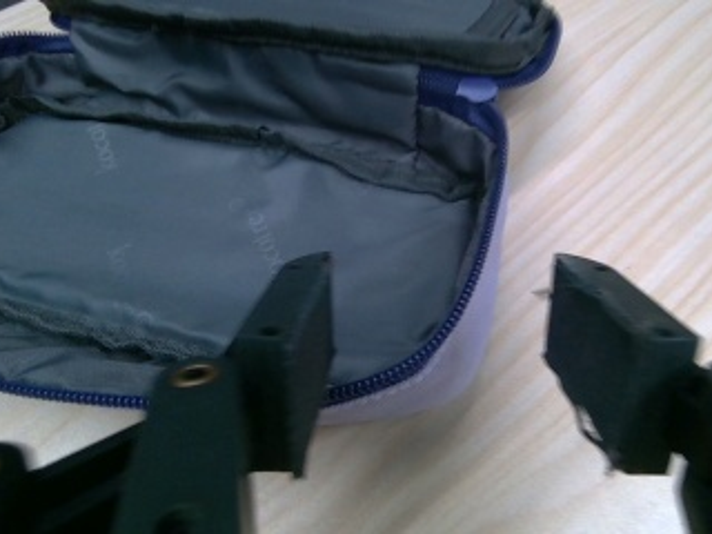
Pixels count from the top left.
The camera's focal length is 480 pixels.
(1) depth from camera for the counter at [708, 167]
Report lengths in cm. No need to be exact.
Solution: 18 cm.
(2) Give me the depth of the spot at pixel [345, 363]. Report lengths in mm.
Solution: 159 mm.
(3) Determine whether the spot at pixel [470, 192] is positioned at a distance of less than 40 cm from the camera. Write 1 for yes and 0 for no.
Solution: 1
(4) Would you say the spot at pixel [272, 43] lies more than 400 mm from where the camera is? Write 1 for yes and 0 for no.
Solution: 0
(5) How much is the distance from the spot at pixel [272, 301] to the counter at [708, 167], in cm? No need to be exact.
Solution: 19 cm.
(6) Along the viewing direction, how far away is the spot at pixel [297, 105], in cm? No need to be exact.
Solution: 20 cm.
